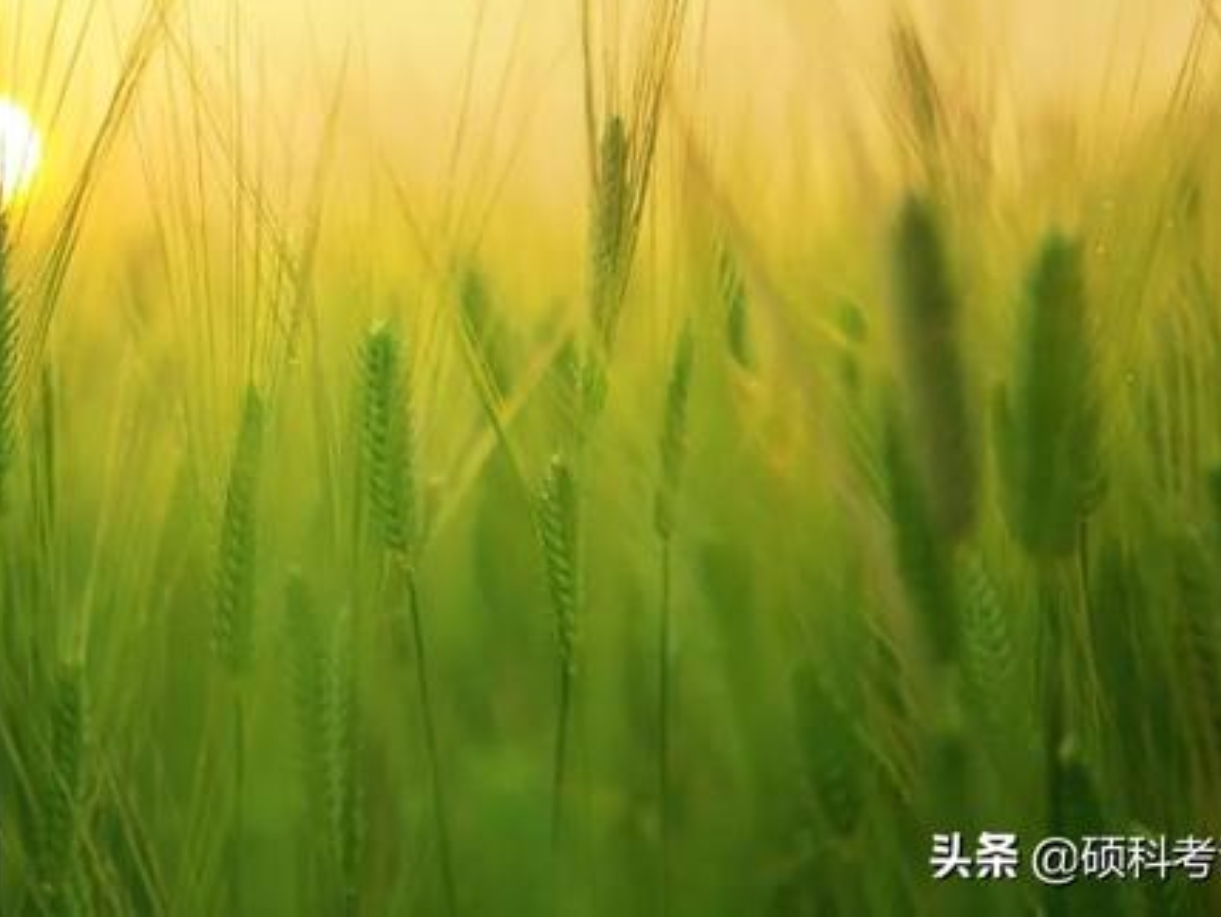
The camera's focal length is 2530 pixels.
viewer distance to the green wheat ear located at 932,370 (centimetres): 58.6
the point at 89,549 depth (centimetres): 68.8
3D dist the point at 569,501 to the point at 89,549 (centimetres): 13.9
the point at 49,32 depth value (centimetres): 70.6
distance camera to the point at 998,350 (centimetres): 61.7
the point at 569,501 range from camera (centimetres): 63.5
